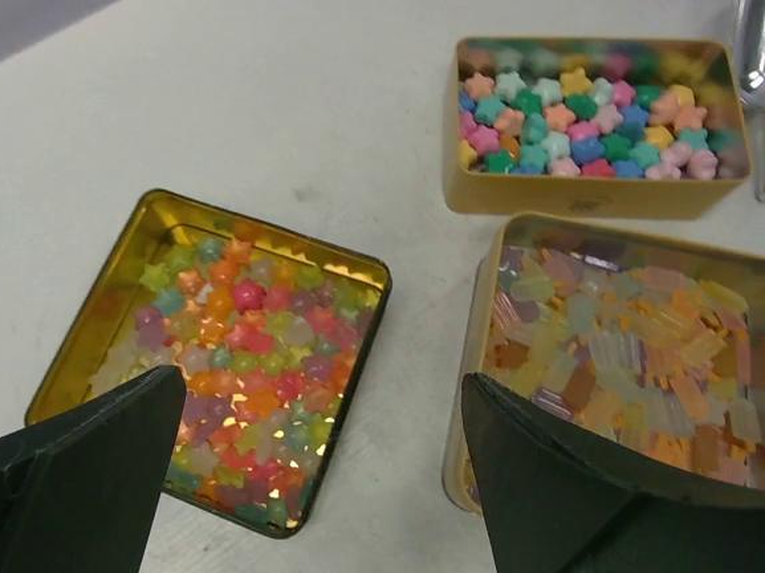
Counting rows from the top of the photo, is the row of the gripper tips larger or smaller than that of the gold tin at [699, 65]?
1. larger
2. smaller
1

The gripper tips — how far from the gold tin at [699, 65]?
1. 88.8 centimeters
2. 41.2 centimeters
2

